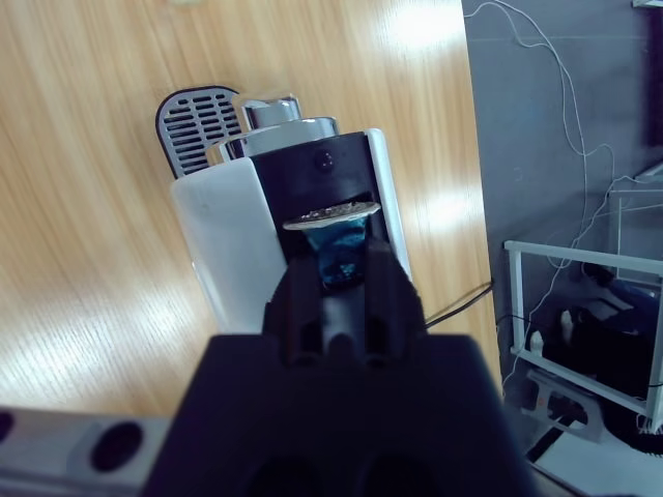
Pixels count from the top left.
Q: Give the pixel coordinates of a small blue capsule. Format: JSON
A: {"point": [334, 253]}
